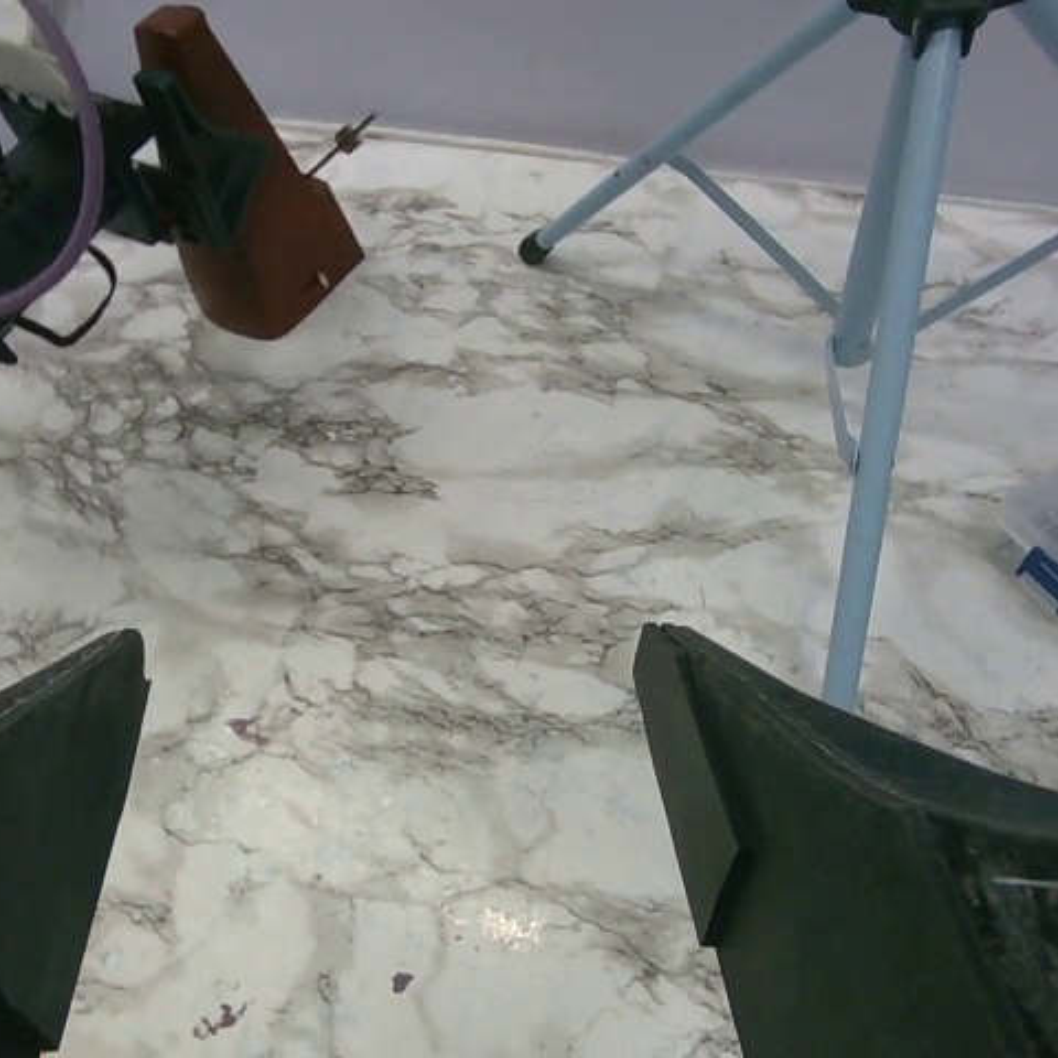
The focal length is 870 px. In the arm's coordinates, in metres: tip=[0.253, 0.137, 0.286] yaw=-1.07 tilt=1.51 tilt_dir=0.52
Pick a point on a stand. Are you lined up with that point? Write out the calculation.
Stand: pixel (880, 318)
Spot straight below the gripper: (543, 956)
Error right in the image ≈ 0.156 m
Error up in the image ≈ 0.183 m
Image right, in the arm's axes = (cos(yaw), sin(yaw)) = (cos(-1.07), sin(-1.07)) = (0.480, -0.877)
Image up, in the arm's axes = (-sin(yaw), cos(yaw)) = (0.877, 0.480)
Move = error right * image right + error up * image up = 0.156 * (0.480, -0.877) + 0.183 * (0.877, 0.480) = (0.235, -0.049) m
Target = tip + move = (0.253, 0.137) + (0.235, -0.049) = (0.488, 0.088) m
Length of the move = sqrt(0.235^2 + (-0.049)^2) = 0.240 m
Lined up (within 0.02 m)? 0.240 >= 0.02, so no
